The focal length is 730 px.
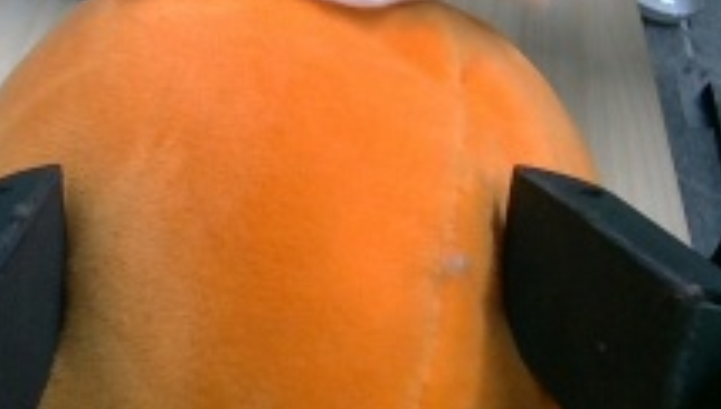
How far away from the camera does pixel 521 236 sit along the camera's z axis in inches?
3.85

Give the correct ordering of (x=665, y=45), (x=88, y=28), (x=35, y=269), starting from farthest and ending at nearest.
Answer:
(x=665, y=45)
(x=88, y=28)
(x=35, y=269)

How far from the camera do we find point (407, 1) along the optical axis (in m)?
0.120

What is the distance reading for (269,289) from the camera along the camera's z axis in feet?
0.279

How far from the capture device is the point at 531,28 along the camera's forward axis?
30.1 centimetres

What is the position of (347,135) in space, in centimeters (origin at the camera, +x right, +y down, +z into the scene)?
(-0.2, -0.9, 9.3)

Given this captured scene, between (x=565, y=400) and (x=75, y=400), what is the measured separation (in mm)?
57

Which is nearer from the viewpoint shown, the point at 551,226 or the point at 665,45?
the point at 551,226

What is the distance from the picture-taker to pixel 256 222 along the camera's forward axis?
0.087 m

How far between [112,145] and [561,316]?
5.9 centimetres

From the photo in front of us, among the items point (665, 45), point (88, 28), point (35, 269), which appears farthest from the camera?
point (665, 45)

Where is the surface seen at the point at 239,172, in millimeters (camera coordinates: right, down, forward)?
(-15, -4, 88)

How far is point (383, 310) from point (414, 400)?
1.0 centimetres

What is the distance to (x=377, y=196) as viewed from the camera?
3.62 inches

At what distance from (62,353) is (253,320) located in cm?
2.5

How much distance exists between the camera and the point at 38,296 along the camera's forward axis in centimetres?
7.9

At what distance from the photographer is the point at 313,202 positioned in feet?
0.291

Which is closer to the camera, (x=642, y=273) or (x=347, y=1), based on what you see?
(x=642, y=273)

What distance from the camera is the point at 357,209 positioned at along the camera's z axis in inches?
3.55

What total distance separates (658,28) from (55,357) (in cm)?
167.6

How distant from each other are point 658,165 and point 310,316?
0.209 metres

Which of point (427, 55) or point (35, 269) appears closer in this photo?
point (35, 269)

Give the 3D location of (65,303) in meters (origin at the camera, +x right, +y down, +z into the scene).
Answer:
(-0.037, 0.013, 0.088)
